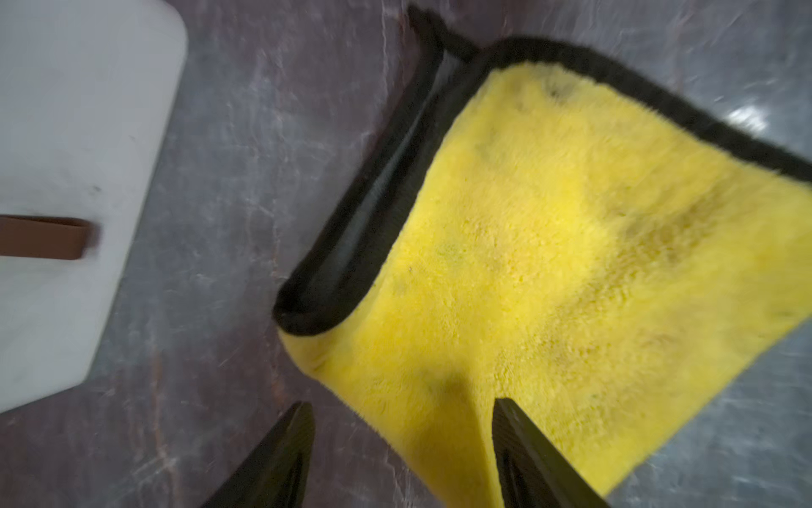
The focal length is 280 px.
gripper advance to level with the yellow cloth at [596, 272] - 31 millimeters.
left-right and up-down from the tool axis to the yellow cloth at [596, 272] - 74 millimeters right, 32 millimeters up.
